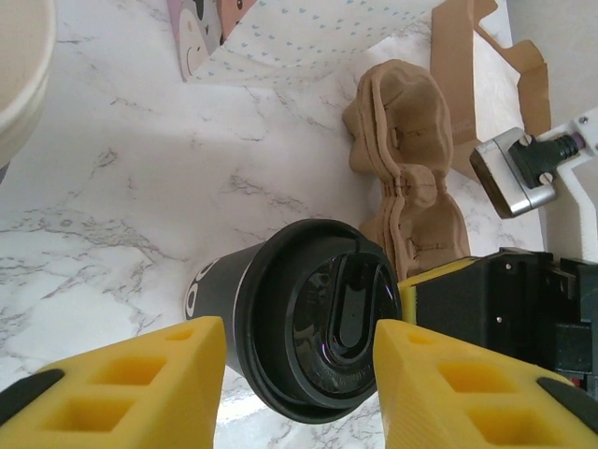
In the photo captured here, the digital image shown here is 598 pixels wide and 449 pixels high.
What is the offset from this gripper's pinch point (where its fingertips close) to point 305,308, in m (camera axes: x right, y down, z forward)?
(0.002, 0.003, 0.047)

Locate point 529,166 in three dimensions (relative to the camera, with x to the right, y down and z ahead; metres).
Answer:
(0.110, -0.027, 0.173)

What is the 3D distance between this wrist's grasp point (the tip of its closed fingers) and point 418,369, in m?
0.04

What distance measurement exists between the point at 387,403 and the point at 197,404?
0.04 m

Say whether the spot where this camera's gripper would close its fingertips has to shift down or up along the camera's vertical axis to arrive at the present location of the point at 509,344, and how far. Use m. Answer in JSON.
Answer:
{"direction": "down", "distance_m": 0.028}

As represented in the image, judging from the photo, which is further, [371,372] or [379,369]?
[371,372]

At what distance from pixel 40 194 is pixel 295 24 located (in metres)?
0.17

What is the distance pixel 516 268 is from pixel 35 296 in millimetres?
242

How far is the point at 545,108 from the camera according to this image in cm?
53.5

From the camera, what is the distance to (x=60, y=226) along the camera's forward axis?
0.20 m

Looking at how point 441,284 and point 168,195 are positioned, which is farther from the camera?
point 168,195

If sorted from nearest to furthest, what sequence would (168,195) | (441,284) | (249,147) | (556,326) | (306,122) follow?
(556,326) < (441,284) < (168,195) < (249,147) < (306,122)

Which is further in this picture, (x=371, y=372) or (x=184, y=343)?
(x=371, y=372)

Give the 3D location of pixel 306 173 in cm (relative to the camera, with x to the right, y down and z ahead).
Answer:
(0.8, -4.2, 31.1)

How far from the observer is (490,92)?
50.1 cm

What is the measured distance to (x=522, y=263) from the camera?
17.0 centimetres

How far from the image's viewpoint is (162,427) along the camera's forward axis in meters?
0.06

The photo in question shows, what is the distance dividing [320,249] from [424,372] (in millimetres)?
88

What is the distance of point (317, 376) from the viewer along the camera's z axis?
0.469 feet

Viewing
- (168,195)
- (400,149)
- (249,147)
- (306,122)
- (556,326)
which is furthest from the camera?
(400,149)

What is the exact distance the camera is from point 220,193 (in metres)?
0.26

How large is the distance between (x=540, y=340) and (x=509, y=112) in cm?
47.5

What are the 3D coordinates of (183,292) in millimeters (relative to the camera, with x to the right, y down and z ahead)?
(-74, 45, 237)

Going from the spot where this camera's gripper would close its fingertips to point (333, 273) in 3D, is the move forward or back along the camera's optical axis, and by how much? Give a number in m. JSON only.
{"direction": "forward", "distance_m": 0.056}

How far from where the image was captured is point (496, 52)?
1.734 ft

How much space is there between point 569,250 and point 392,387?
0.14 m

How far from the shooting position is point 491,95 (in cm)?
50.2
